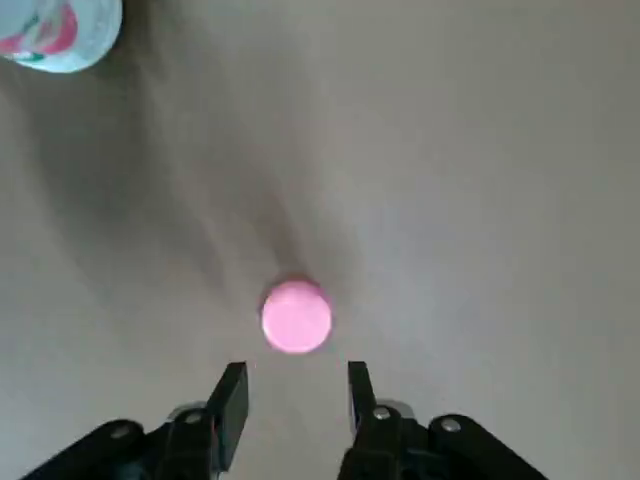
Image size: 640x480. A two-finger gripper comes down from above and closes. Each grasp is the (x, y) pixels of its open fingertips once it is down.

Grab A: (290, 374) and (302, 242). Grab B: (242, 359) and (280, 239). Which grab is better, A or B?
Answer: A

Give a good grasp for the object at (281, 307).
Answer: [[245, 309], [341, 312]]

